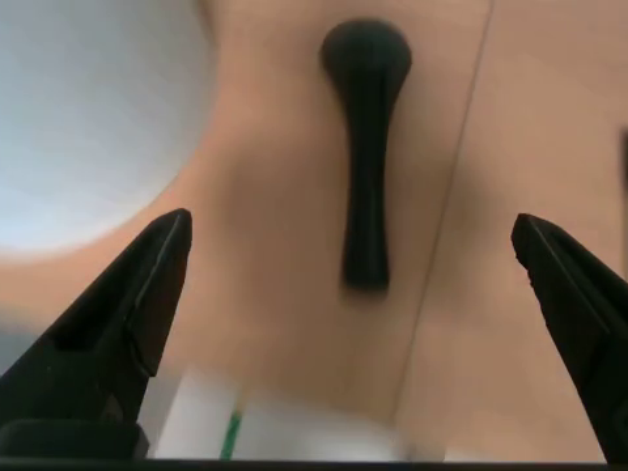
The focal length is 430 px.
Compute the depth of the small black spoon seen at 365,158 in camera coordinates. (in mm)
194
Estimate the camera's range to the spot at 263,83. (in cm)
22.8
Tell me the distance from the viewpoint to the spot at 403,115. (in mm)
225
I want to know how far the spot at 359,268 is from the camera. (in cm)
19.0
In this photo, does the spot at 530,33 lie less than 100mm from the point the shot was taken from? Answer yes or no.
No
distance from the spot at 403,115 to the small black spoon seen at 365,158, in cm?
4.8
